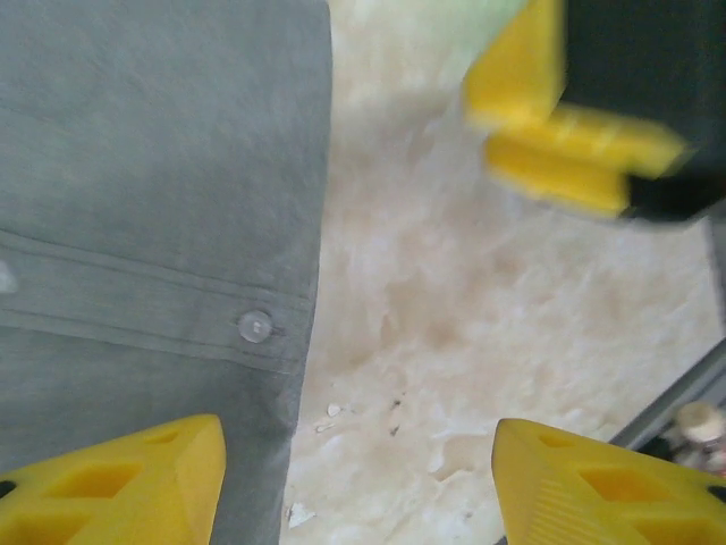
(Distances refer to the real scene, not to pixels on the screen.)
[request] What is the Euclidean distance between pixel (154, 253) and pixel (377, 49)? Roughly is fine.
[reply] 18 cm
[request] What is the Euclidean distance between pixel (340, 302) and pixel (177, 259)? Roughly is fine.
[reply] 10 cm
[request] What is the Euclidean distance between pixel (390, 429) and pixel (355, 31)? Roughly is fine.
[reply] 23 cm
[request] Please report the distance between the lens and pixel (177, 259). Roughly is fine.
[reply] 16 cm
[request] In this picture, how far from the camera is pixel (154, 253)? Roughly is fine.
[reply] 16 cm
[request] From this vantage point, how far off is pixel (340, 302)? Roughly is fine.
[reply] 25 cm
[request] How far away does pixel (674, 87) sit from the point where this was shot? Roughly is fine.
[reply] 10 cm
